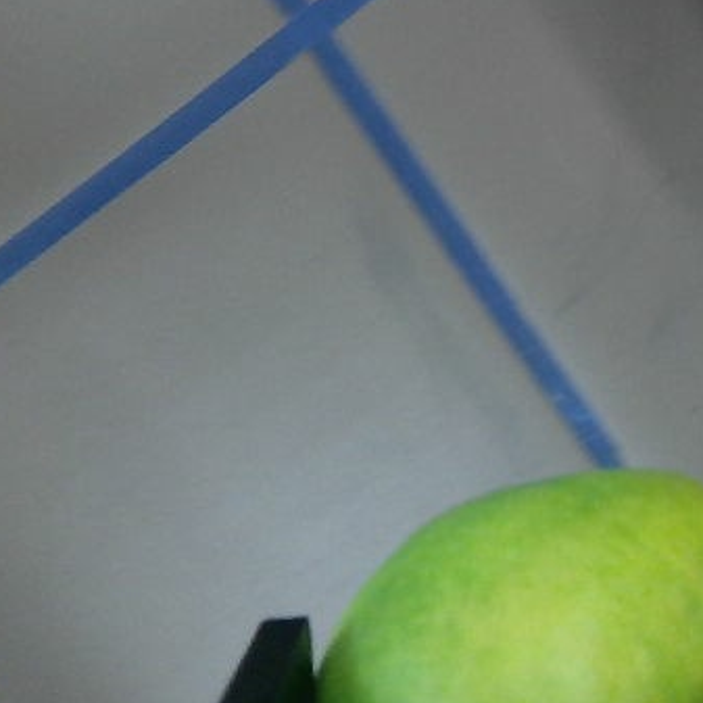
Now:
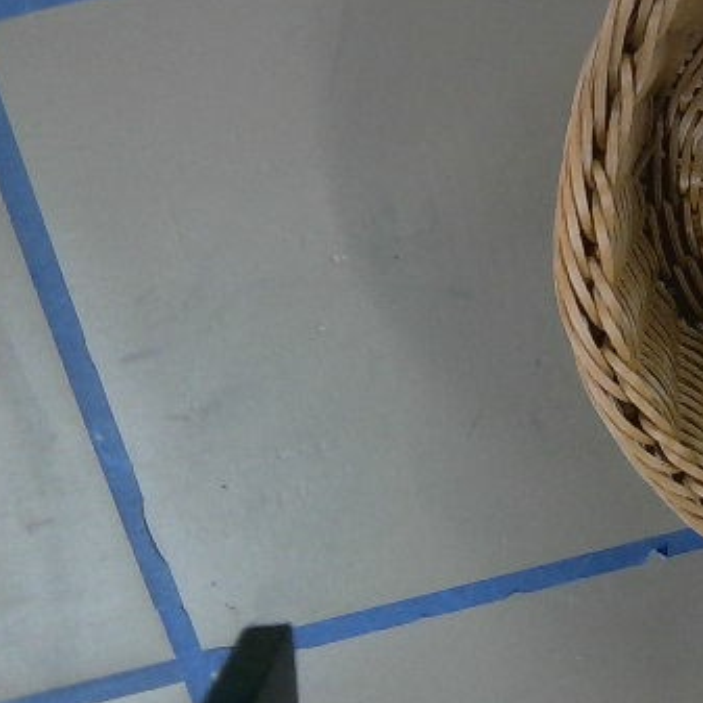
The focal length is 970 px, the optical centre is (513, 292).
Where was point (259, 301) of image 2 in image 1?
[673, 205]
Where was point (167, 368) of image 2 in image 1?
[603, 305]
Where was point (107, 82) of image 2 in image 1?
[464, 38]
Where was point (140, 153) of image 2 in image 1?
[515, 97]
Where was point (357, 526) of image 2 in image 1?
out of view
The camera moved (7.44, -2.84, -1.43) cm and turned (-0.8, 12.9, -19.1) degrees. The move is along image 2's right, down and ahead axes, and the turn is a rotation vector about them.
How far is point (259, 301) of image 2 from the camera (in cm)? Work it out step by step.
Match in image 1: (673, 205)
Lens distortion: small
Without the rotation = (673, 205) rotated by (0.8, -12.9, 19.1) degrees = (479, 213)
Disparity in x = 479 − 259 = 220 px
Pixels from centre = 479 − 513 = -34 px
Depth = (focal length × move right − pixels from centre × move ahead) / disparity = (970 × 7.44 − (-34) × (-1.43)) / 220 = (7216.8 − 48.62) / 220 = 7168.18 / 220 = 32.6 cm
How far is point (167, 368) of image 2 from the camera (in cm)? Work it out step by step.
Match in image 1: (603, 305)
Lens distortion: small
Without the rotation = (603, 305) rotated by (0.8, -12.9, 19.1) degrees = (381, 284)
Disparity in x = 381 − 167 = 214 px
Pixels from centre = 381 − 513 = -132 px
Depth = (focal length × move right − pixels from centre × move ahead) / disparity = (970 × 7.44 − (-132) × (-1.43)) / 214 = (7216.8 − 188.76) / 214 = 7028.04 / 214 = 32.8 cm
